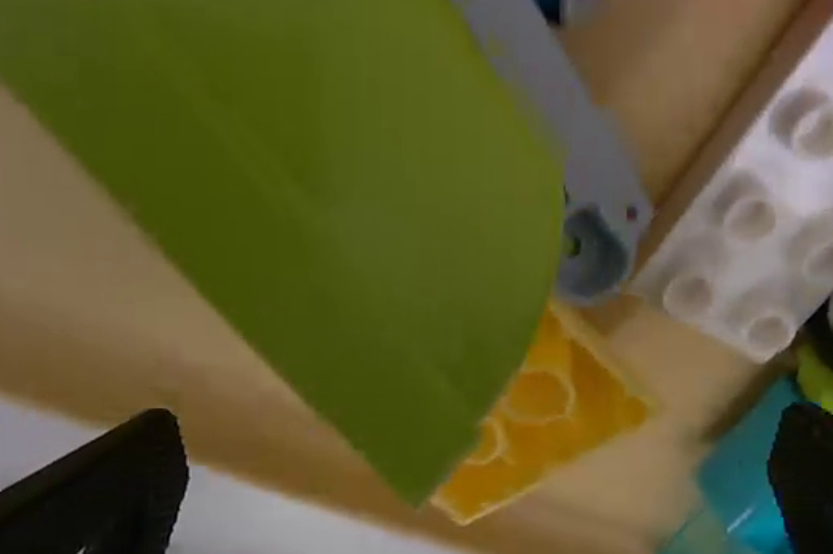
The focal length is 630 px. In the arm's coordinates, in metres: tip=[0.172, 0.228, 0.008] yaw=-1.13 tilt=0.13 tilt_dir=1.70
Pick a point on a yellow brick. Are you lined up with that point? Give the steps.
Yellow brick: pixel (543, 421)
Going straight down, the gripper lands at: (501, 310)
Offset right in the image ≈ 0.010 m
Offset up in the image ≈ -0.012 m
Image right, in the arm's axes = (cos(yaw), sin(yaw)) = (cos(-1.13), sin(-1.13)) = (0.427, -0.904)
Image up, in the arm's axes = (-sin(yaw), cos(yaw)) = (0.904, 0.427)
Move = offset right * image right + offset up * image up = 0.010 * (0.427, -0.904) + (-0.012) * (0.904, 0.427) = (-0.007, -0.014) m
Target = tip + move = (0.172, 0.228) + (-0.007, -0.014) = (0.165, 0.214) m
Distance to move = sqrt((-0.007)^2 + (-0.014)^2) = 0.016 m
Lined up (within 0.02 m)? 0.016 < 0.02, so yes
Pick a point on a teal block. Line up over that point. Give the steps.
Teal block: pixel (736, 495)
Going straight down, the gripper lands at: (501, 310)
Offset right in the image ≈ 0.050 m
Offset up in the image ≈ -0.036 m
Image right, in the arm's axes = (cos(yaw), sin(yaw)) = (cos(-1.13), sin(-1.13)) = (0.427, -0.904)
Image up, in the arm's axes = (-sin(yaw), cos(yaw)) = (0.904, 0.427)
Move = offset right * image right + offset up * image up = 0.050 * (0.427, -0.904) + (-0.036) * (0.904, 0.427) = (-0.011, -0.061) m
Target = tip + move = (0.172, 0.228) + (-0.011, -0.061) = (0.161, 0.167) m
Distance to move = sqrt((-0.011)^2 + (-0.061)^2) = 0.062 m
Lined up to begin with (within 0.02 m)? 0.062 >= 0.02, so no
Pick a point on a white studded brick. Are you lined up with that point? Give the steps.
White studded brick: pixel (816, 127)
Going straight down, the gripper lands at: (501, 310)
Offset right in the image ≈ 0.049 m
Offset up in the image ≈ 0.043 m
Image right, in the arm's axes = (cos(yaw), sin(yaw)) = (cos(-1.13), sin(-1.13)) = (0.427, -0.904)
Image up, in the arm's axes = (-sin(yaw), cos(yaw)) = (0.904, 0.427)
Move = offset right * image right + offset up * image up = 0.049 * (0.427, -0.904) + 0.043 * (0.904, 0.427) = (0.060, -0.026) m
Target = tip + move = (0.172, 0.228) + (0.060, -0.026) = (0.232, 0.202) m
Distance to move = sqrt(0.060^2 + (-0.026)^2) = 0.065 m
Lined up (within 0.02 m)? 0.065 >= 0.02, so no
